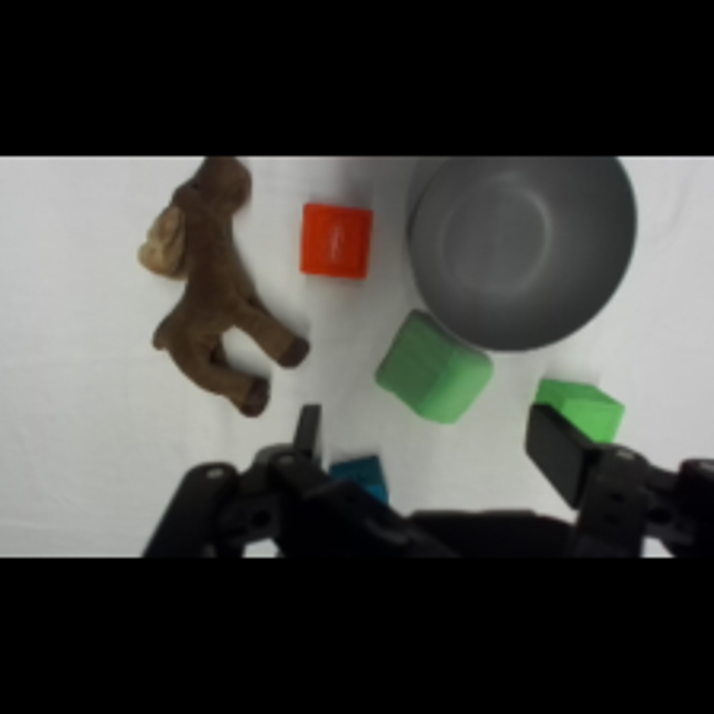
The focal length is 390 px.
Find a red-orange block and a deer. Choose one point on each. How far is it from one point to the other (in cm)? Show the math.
Red-orange block: pixel (336, 240), depth ≈ 31.3 cm
Deer: pixel (218, 288), depth ≈ 32.1 cm
Gap across the image ≈ 10.6 cm
Depth gap = 32.1 - 31.3 = 0.8 cm
Straight-line distance = √(gap across the image² + depth gap²) = √(10.6² + 0.8²) = 10.6 cm
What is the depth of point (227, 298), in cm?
32.1
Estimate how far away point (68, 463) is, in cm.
43.0
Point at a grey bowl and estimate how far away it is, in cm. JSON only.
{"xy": [517, 247], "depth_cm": 35.7}
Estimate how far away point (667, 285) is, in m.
0.372
